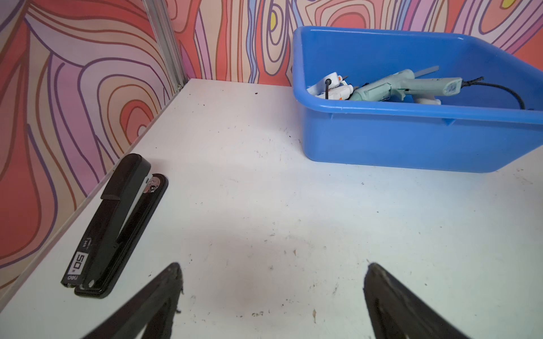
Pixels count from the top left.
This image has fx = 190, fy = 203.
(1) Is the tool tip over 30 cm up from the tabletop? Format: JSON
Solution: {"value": false}
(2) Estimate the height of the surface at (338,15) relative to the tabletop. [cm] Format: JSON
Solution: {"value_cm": 14.3}
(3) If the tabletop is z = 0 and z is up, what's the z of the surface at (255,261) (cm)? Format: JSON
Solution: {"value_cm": 0.0}
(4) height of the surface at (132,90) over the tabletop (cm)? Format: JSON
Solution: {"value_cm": 3.6}
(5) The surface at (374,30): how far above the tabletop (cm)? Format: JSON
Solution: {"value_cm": 12.8}
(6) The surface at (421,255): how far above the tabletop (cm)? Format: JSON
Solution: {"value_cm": 0.0}
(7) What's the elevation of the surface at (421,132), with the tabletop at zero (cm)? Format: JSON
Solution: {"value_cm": 8.6}
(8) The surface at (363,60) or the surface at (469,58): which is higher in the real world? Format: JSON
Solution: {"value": "surface at (469,58)"}
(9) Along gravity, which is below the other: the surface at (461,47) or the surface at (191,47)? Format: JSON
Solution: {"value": "surface at (191,47)"}
